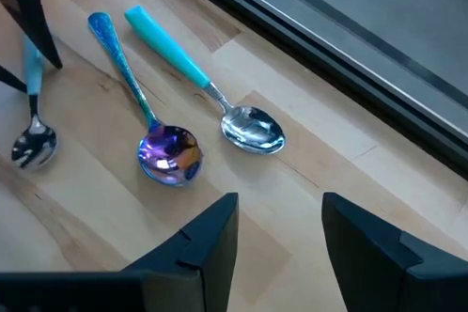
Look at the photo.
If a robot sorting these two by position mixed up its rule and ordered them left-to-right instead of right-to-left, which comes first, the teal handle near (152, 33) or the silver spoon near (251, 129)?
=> the teal handle
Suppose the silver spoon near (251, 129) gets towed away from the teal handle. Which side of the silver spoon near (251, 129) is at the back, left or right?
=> left
